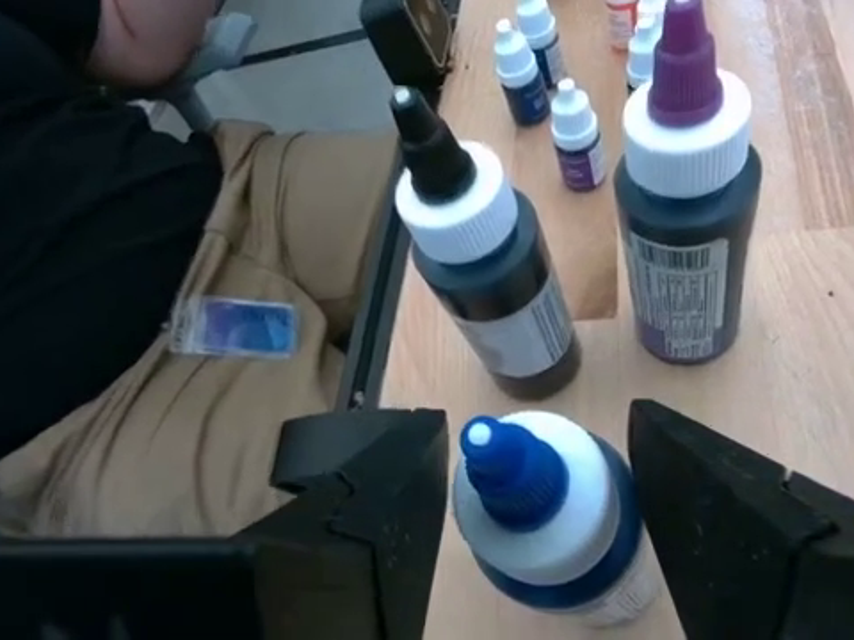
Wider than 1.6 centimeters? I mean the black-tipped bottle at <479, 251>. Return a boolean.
True
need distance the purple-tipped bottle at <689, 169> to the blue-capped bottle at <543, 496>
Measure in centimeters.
7.9 centimeters
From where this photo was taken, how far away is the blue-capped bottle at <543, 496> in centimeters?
8.5 centimeters
